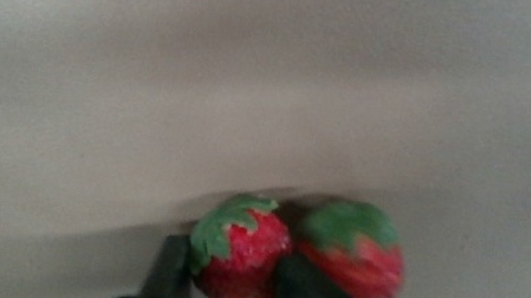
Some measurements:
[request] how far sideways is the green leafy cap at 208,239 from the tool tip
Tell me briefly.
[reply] I'd say 8 mm to the left.
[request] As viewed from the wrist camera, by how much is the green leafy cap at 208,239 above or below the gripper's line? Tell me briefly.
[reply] Approximately 16 mm up.
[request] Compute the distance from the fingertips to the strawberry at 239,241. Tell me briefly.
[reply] That's about 24 mm.
